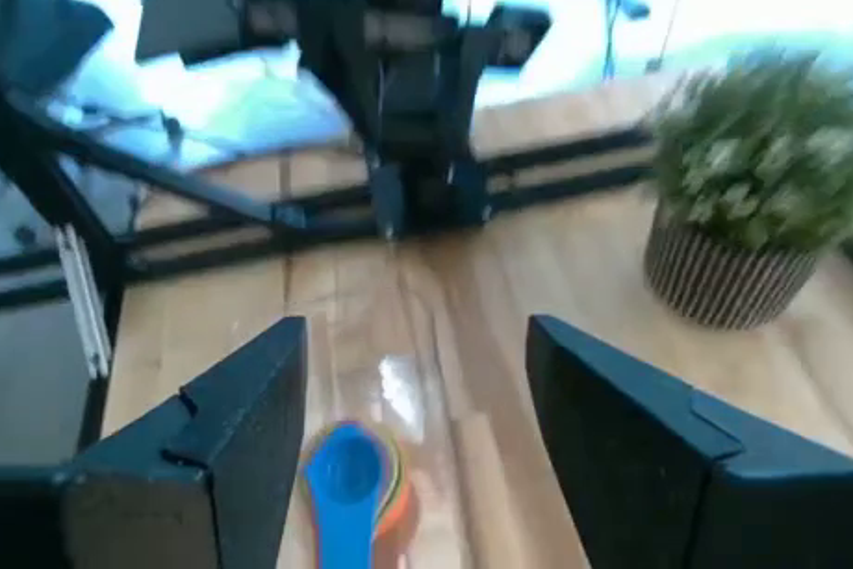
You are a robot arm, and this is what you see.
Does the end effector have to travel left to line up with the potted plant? Nope.
